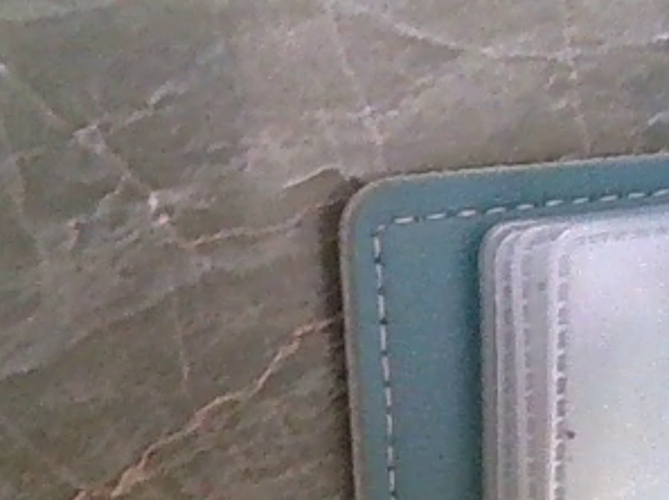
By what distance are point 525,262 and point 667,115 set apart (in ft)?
0.091

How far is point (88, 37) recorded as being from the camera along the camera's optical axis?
0.256 ft

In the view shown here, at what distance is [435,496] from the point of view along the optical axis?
8.7 cm

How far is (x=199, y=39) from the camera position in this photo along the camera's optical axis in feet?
0.264

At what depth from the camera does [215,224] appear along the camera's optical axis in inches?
3.24

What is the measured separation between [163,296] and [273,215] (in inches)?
0.50

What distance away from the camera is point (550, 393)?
7.9 centimetres

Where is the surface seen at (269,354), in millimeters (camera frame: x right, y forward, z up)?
(-6, 85, -10)

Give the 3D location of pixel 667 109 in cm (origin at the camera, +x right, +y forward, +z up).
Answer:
(3.5, 9.4, 1.4)

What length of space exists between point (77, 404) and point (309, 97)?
3.5 centimetres

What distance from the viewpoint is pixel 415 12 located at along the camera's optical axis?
0.280 ft

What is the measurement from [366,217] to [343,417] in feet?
0.067

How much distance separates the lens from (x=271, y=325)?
0.278ft

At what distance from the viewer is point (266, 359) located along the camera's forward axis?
0.085 meters

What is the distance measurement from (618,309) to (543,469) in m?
0.016

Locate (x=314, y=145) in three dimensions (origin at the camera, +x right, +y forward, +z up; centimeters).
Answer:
(-0.2, 8.4, 0.9)

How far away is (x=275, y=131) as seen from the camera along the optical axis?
3.27 inches

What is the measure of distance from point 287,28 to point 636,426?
0.049m
